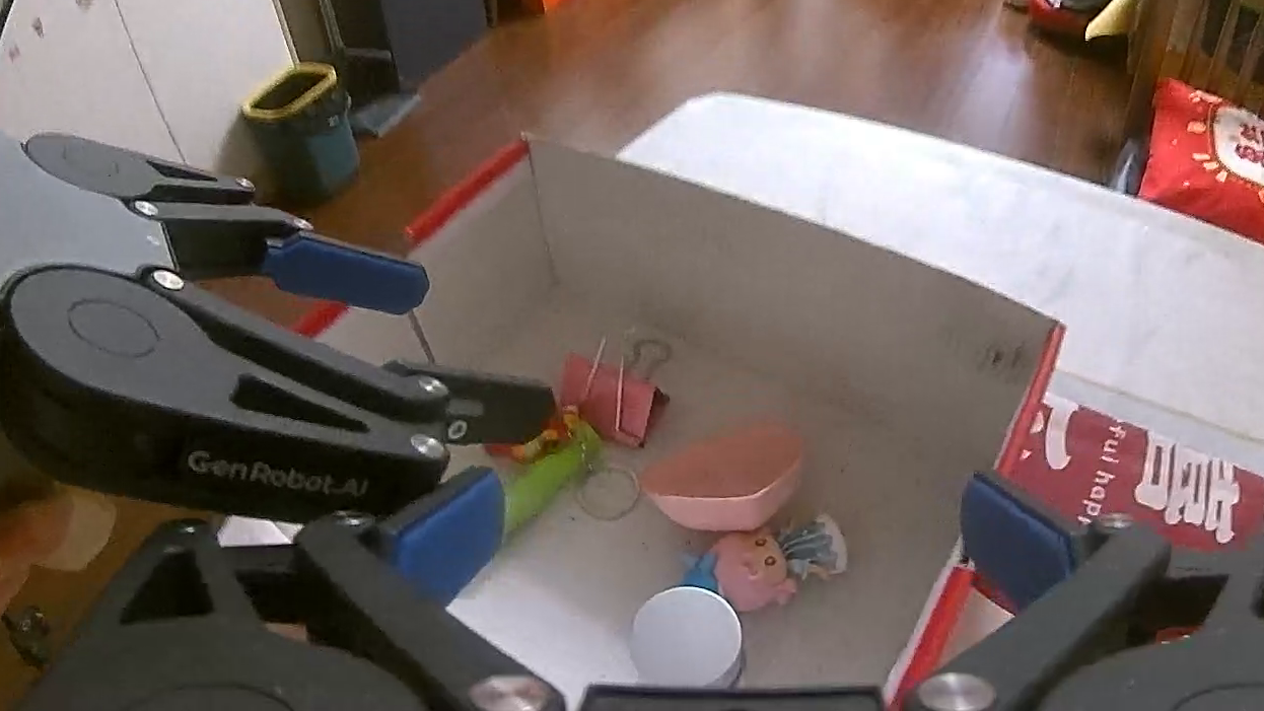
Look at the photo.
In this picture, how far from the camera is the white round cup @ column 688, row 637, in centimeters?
23.5 cm

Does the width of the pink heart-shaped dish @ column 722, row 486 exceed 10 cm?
No

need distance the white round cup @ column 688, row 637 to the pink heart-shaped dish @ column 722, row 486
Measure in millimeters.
95 mm

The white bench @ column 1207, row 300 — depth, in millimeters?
427 mm

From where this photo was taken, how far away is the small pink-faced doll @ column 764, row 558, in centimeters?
29.4 cm

